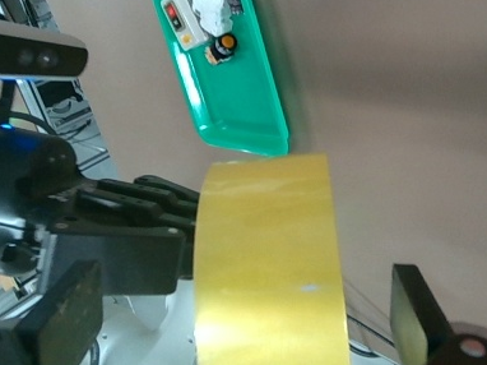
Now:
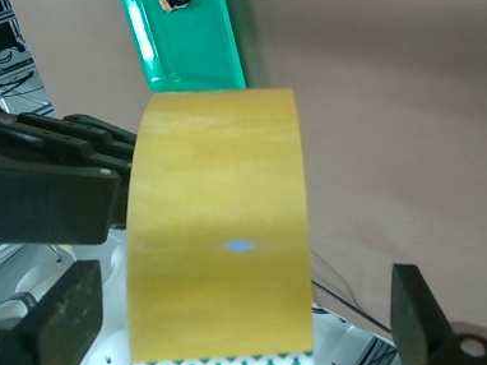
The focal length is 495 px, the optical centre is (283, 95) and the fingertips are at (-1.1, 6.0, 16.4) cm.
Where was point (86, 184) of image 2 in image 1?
[157, 242]
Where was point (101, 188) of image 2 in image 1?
[170, 245]
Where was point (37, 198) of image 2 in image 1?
[119, 256]
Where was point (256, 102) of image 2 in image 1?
[297, 169]
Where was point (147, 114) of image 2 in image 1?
[206, 182]
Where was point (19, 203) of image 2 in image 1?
[106, 261]
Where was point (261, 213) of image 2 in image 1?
[303, 267]
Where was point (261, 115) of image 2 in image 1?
[301, 180]
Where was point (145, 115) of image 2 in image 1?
[205, 183]
